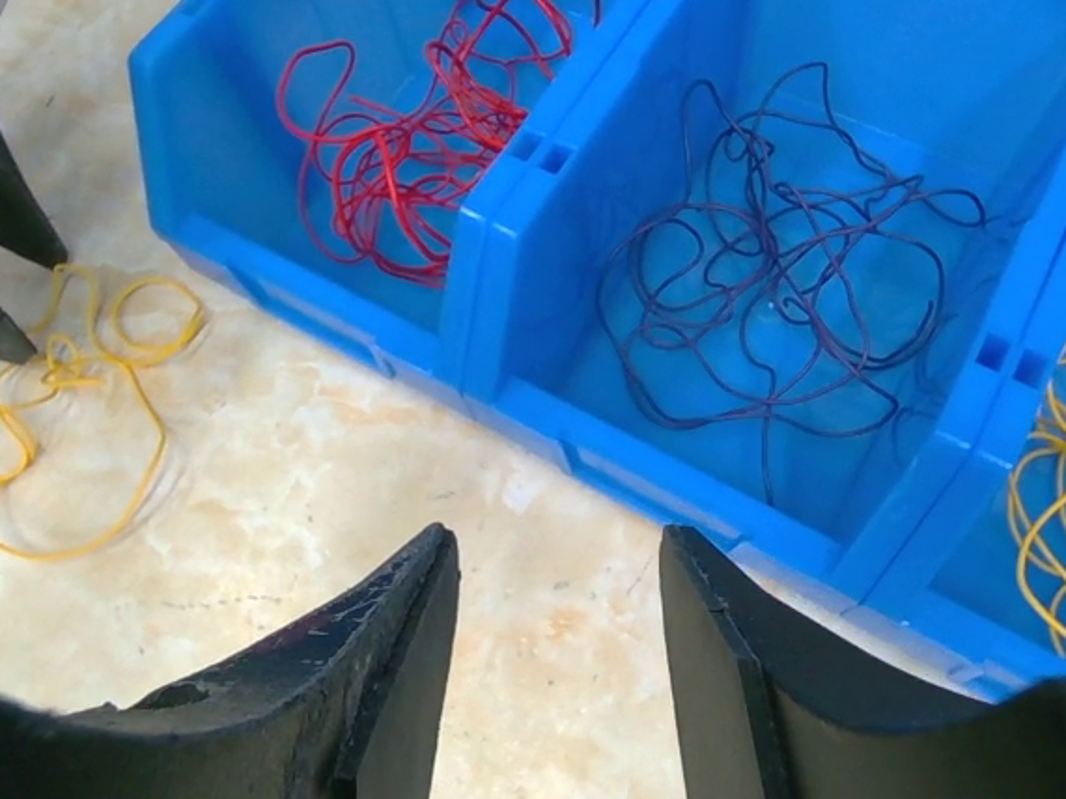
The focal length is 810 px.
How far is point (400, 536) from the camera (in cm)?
32.8
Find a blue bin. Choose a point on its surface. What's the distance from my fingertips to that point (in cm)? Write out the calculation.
Where the fingertips would meet: at (561, 539), depth ≈ 14.9 cm
Blue bin: at (981, 62), depth ≈ 32.0 cm
Forward = object depth - fingertip depth = 32.0 - 14.9 = 17.1 cm
Right of the fingertips ≈ 16.3 cm
Down from the fingertips ≈ -16.7 cm
Distance = √(forward² + right² + down²) = √(17.1² + 16.3² + (-16.7)²) = 28.9 cm
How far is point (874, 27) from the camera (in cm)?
33.1
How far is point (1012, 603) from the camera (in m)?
0.301
